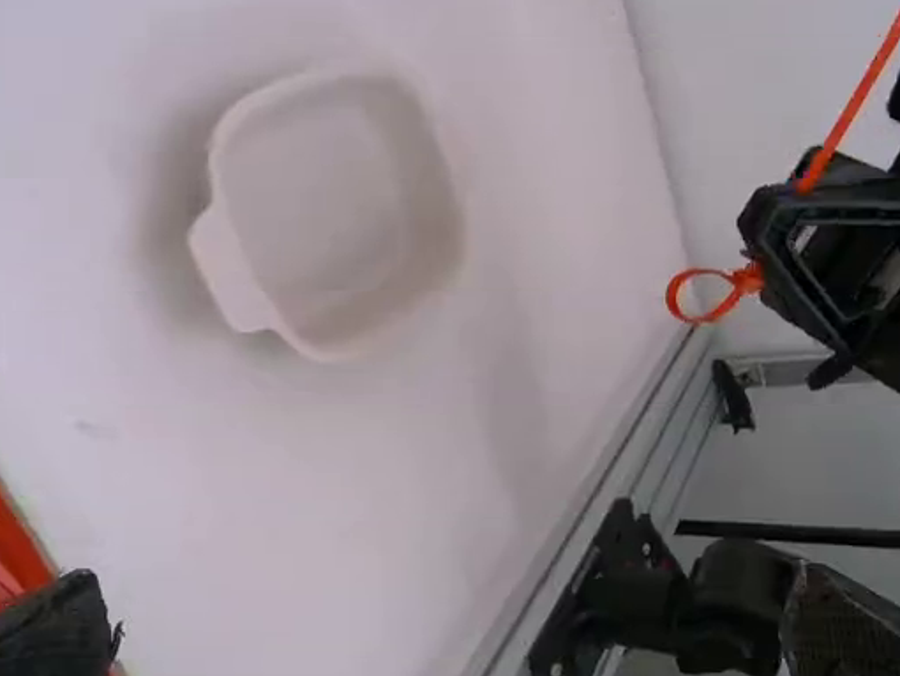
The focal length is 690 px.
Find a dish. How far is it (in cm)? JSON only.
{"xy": [327, 216], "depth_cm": 42.0}
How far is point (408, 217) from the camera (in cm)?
47.2
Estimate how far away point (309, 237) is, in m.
0.41
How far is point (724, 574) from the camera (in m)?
0.48
